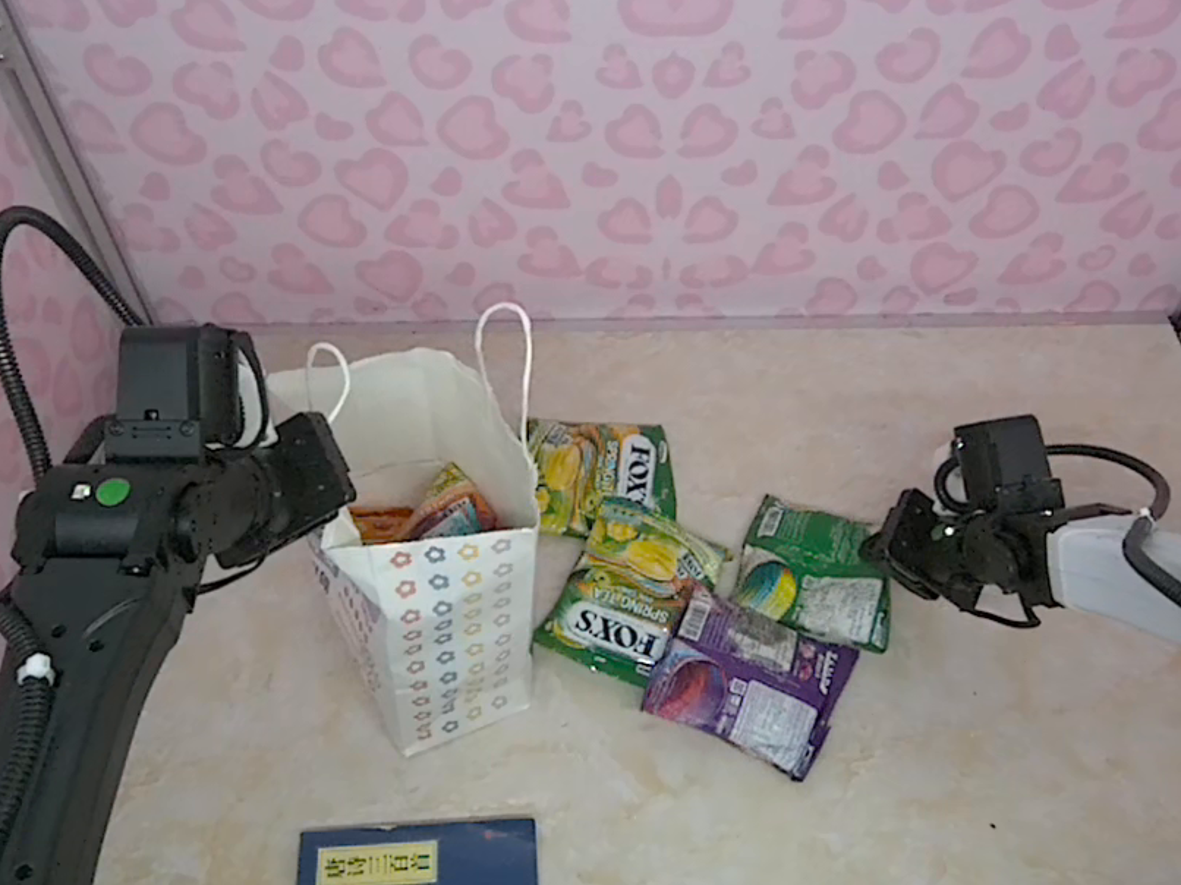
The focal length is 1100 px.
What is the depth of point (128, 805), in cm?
89.1
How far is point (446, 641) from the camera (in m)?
0.806
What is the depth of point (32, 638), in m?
0.470
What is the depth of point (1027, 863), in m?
0.860
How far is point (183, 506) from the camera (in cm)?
52.5
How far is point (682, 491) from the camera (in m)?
1.088
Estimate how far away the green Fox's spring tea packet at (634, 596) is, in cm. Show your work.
True size ≈ 15.7 cm
Edge pixels: (598, 675), (670, 518)
Size in the image = √((670 − 598)² + (675 − 518)²) = 173 px
Distance from the camera = focal length × true size ÷ size in the image = 1100 × 15.7 ÷ 173 = 99.8 cm
